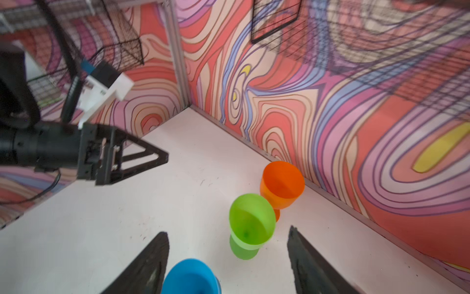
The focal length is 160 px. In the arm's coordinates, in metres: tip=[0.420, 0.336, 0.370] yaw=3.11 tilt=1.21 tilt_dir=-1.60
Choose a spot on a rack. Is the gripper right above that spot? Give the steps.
Rack: at (397, 46)
Spot straight below the gripper: (223, 290)
Error right in the picture ~ 0.289 m
Error up in the picture ~ 0.272 m
Picture right, in the arm's axes = (cos(yaw), sin(yaw)) = (cos(3.11), sin(3.11)) = (-1.000, 0.032)
Picture up, in the arm's axes = (-sin(yaw), cos(yaw)) = (-0.032, -1.000)
Move = error right * picture right + error up * picture up = 0.289 * (-1.000, 0.032) + 0.272 * (-0.032, -1.000) = (-0.298, -0.263) m
New position = tip + move = (0.420, 0.336) + (-0.298, -0.263) = (0.122, 0.073) m
Distance to move = sqrt((-0.298)**2 + (-0.263)**2) = 0.397 m
Lined up (within 0.02 m)? 0.397 >= 0.02, so no
